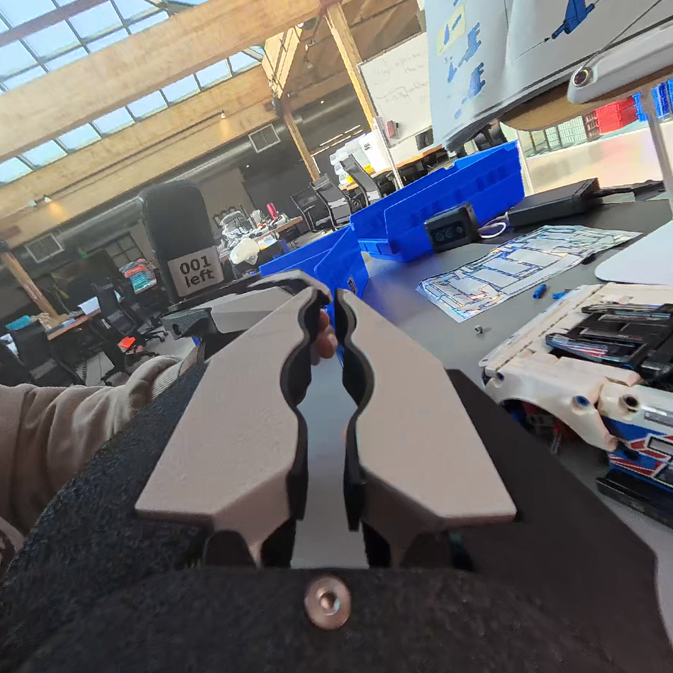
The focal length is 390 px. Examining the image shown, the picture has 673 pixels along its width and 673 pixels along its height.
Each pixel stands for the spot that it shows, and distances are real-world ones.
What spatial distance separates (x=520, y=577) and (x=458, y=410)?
0.033 m

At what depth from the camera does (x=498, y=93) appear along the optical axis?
302 millimetres

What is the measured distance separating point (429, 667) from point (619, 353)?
0.190 metres

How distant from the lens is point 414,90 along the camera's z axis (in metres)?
2.830

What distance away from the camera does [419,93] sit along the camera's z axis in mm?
2838

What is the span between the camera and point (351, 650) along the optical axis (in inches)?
1.83

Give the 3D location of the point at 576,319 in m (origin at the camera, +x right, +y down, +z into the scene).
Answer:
(0.141, -0.011, 0.232)

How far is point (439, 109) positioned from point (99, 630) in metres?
0.411

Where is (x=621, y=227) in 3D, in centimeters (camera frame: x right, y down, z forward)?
(31.0, -12.2, 42.7)

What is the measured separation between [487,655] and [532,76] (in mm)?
349

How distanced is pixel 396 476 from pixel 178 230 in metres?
0.267

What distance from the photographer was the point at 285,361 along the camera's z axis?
0.096m

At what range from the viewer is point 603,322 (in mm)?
213

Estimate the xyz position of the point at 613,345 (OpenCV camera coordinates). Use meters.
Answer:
(0.135, 0.003, 0.193)

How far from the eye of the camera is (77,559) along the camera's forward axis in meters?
0.058

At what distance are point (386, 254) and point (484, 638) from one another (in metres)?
0.720

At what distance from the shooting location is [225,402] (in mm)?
84

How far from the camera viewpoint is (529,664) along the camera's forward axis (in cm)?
4.6
